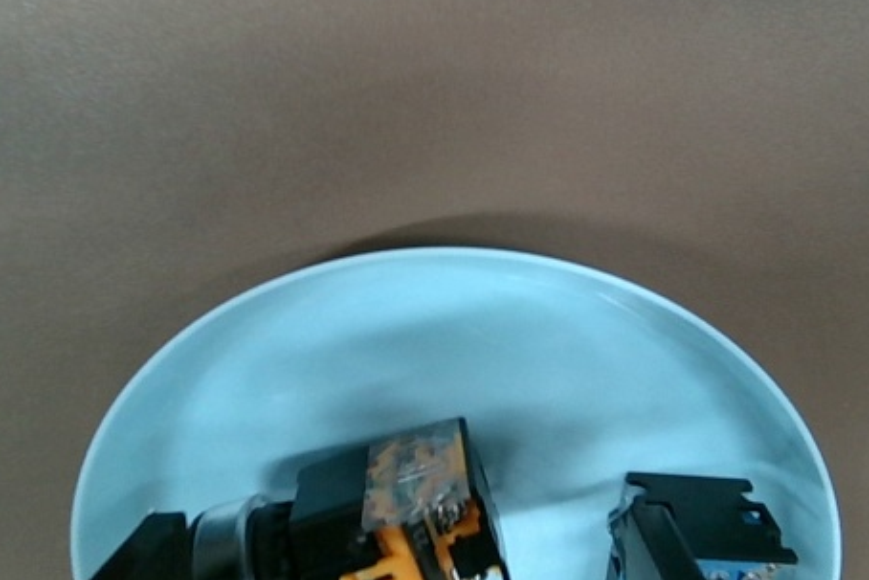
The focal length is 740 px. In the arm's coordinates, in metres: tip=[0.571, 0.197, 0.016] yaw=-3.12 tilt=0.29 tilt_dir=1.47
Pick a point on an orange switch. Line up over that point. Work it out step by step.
Orange switch: at (385, 536)
Spot straight below the gripper: (413, 524)
Offset right in the picture ≈ -0.005 m
Offset up in the picture ≈ 0.005 m
Picture right, in the arm's axes = (cos(yaw), sin(yaw)) = (cos(-3.12), sin(-3.12)) = (-1.000, -0.022)
Picture up, in the arm's axes = (-sin(yaw), cos(yaw)) = (0.022, -1.000)
Move = offset right × picture right + offset up × picture up = -0.005 × (-1.000, -0.022) + 0.005 × (0.022, -1.000) = (0.005, -0.005) m
Target = tip + move = (0.571, 0.197) + (0.005, -0.005) = (0.576, 0.192) m
Distance to move = √(0.005² + (-0.005)²) = 0.007 m
Lined up already (within 0.02 m)? 0.007 < 0.02, so yes
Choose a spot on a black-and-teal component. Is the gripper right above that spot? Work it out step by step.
Black-and-teal component: at (709, 536)
Spot straight below the gripper: (413, 524)
Offset right in the picture ≈ 0.066 m
Offset up in the picture ≈ -0.005 m
Picture right, in the arm's axes = (cos(yaw), sin(yaw)) = (cos(-3.12), sin(-3.12)) = (-1.000, -0.022)
Picture up, in the arm's axes = (-sin(yaw), cos(yaw)) = (0.022, -1.000)
Move = offset right × picture right + offset up × picture up = 0.066 × (-1.000, -0.022) + (-0.005) × (0.022, -1.000) = (-0.066, 0.004) m
Target = tip + move = (0.571, 0.197) + (-0.066, 0.004) = (0.505, 0.201) m
Distance to move = √((-0.066)² + 0.004²) = 0.066 m
Lined up (within 0.02 m)? 0.066 ≥ 0.02, so no
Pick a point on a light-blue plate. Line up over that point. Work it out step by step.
Light-blue plate: at (471, 334)
Spot straight below the gripper: (413, 524)
Offset right in the picture ≈ 0.013 m
Offset up in the picture ≈ 0.035 m
Picture right, in the arm's axes = (cos(yaw), sin(yaw)) = (cos(-3.12), sin(-3.12)) = (-1.000, -0.022)
Picture up, in the arm's axes = (-sin(yaw), cos(yaw)) = (0.022, -1.000)
Move = offset right × picture right + offset up × picture up = 0.013 × (-1.000, -0.022) + 0.035 × (0.022, -1.000) = (-0.012, -0.035) m
Target = tip + move = (0.571, 0.197) + (-0.012, -0.035) = (0.559, 0.162) m
Distance to move = √((-0.012)² + (-0.035)²) = 0.037 m
Lined up already (within 0.02 m)? 0.037 ≥ 0.02, so no
